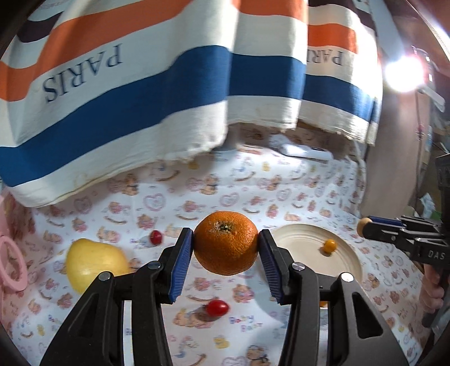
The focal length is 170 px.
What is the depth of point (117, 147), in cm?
17.9
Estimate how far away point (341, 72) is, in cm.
22.4
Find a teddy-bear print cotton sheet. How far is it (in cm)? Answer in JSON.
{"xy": [169, 203], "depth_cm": 27.8}
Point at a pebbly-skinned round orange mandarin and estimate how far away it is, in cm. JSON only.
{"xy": [225, 243], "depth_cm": 10.5}
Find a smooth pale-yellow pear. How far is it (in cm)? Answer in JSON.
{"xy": [94, 260], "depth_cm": 13.2}
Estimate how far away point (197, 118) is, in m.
0.155
